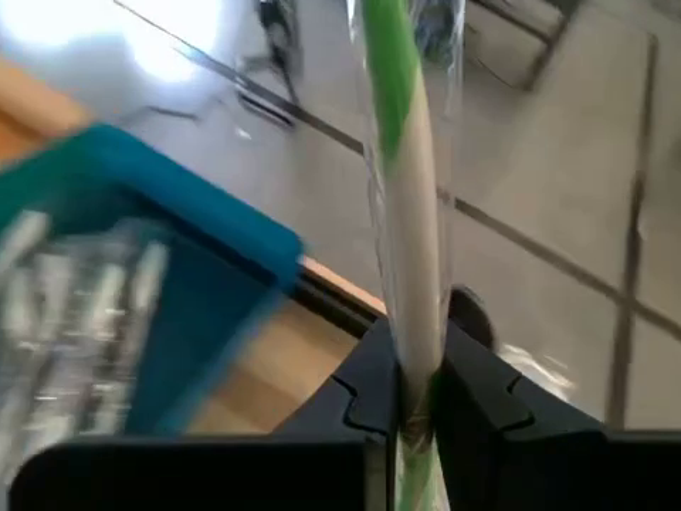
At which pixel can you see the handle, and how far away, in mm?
(413, 335), 81 mm

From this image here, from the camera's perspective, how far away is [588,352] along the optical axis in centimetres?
153.2

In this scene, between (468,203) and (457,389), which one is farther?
(468,203)

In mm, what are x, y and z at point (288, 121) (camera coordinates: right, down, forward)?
(-207, -546, 1891)

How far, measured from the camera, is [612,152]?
2515 millimetres

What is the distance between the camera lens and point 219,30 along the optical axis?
2197 millimetres

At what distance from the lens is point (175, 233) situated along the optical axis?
365 millimetres

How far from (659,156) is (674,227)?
2.216 ft

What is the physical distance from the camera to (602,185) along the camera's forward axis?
2264 mm

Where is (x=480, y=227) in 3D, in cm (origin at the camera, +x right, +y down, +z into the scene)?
(56.1, -11.1, 181.0)

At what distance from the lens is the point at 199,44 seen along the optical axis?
2079 millimetres

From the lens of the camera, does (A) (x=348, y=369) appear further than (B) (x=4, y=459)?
No

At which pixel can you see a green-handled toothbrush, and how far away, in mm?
[399,186], 76 mm

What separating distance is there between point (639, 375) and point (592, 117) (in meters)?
1.833

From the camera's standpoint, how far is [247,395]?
1.012 feet

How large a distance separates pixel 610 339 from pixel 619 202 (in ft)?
3.039

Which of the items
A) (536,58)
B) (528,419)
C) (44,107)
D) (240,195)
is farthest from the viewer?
(536,58)

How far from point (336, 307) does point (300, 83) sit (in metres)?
1.930

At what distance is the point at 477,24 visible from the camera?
301.3 cm
